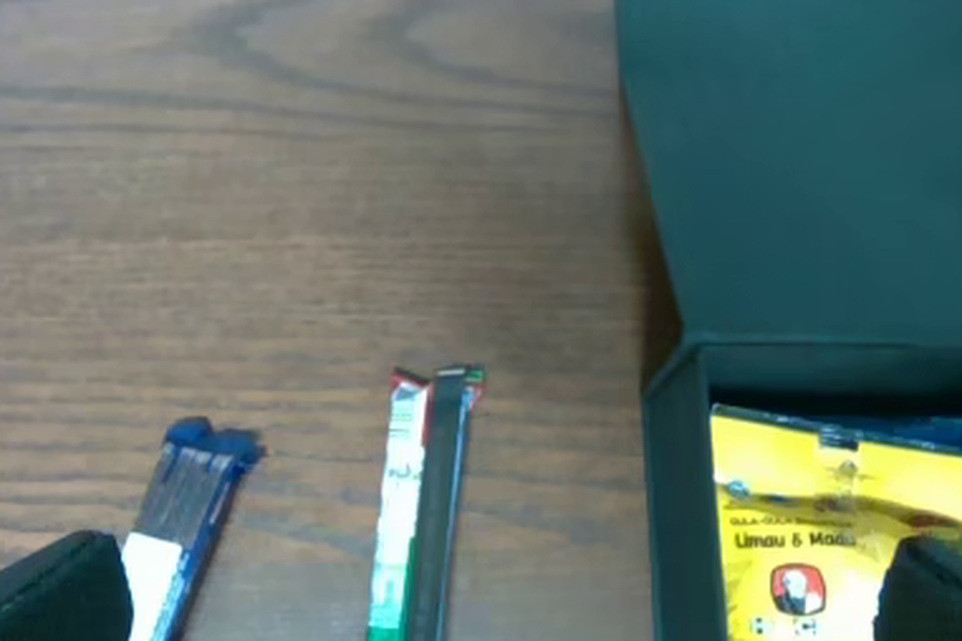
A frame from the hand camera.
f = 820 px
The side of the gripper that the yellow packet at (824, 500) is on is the right.
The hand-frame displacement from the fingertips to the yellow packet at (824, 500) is 12.1 cm right, 13.0 cm down and 16.6 cm forward.
